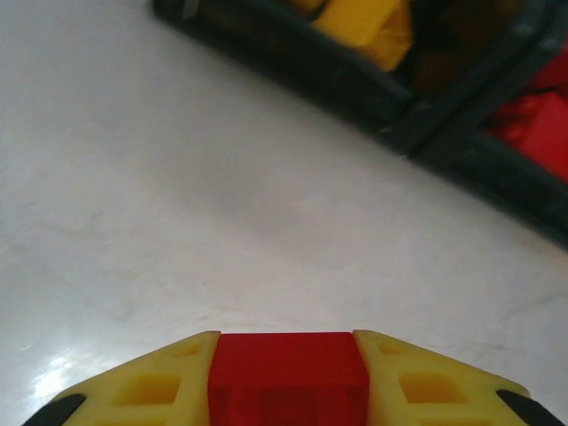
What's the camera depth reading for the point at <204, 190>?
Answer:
approx. 175 mm
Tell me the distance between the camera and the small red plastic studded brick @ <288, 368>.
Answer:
approx. 72 mm
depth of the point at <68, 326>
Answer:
approx. 166 mm
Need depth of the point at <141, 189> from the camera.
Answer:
approx. 169 mm
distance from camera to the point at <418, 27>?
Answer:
approx. 174 mm
